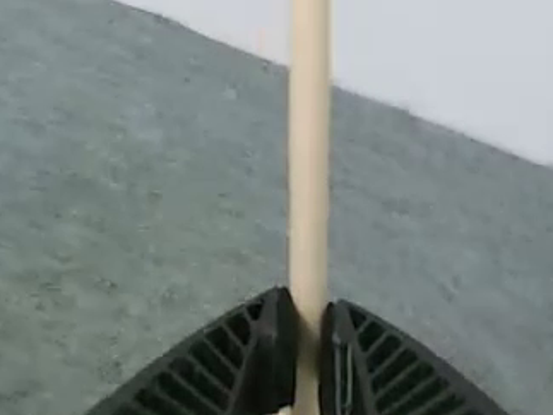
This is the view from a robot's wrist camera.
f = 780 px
Point (548, 78) sits 50.6 cm from the camera.
The distance between the lens and point (440, 211) is 47.5 cm.
The distance of point (548, 78) from point (440, 211) is about 12.5 cm.
